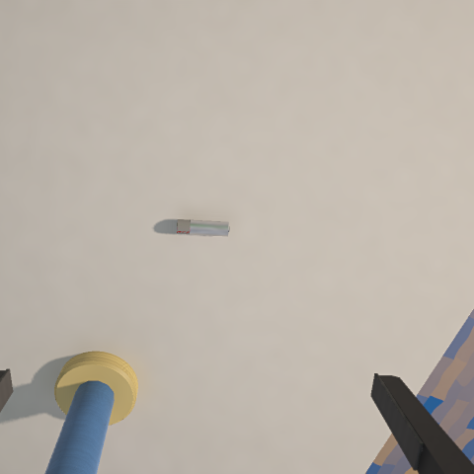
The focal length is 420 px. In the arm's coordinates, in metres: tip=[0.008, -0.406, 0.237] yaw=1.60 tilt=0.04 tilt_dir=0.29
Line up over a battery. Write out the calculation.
Battery: at (202, 227)
Spot straight below the gripper: (193, 164)
Error right in the picture ≈ 0.010 m
Error up in the picture ≈ -0.057 m
Picture right, in the arm's axes = (cos(yaw), sin(yaw)) = (cos(1.60), sin(1.60)) = (-0.029, 1.000)
Picture up, in the arm's axes = (-sin(yaw), cos(yaw)) = (-1.000, -0.029)
Move = error right · picture right + error up · picture up = 0.010 · (-0.029, 1.000) + (-0.057) · (-1.000, -0.029) = (0.057, 0.012) m
Target = tip + move = (0.008, -0.406) + (0.057, 0.012) = (0.065, -0.394) m
Length of the move = √(0.057² + 0.012²) = 0.058 m
Already lined up (within 0.02 m)? 0.058 ≥ 0.02, so no
